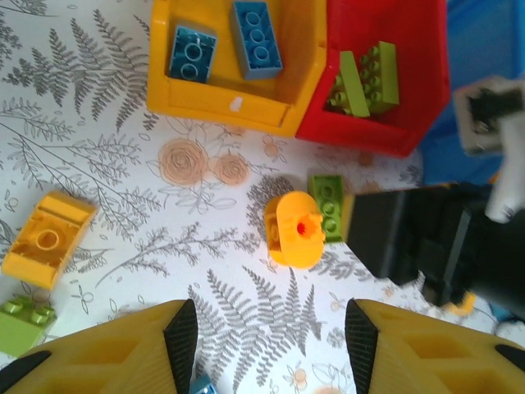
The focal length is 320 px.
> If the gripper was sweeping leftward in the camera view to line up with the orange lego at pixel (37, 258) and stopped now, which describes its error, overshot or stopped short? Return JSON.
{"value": "stopped short"}
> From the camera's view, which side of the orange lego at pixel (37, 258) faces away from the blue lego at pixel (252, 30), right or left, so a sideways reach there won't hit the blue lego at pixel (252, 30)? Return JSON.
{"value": "left"}
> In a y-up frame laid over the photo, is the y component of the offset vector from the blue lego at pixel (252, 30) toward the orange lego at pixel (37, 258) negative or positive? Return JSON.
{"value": "negative"}
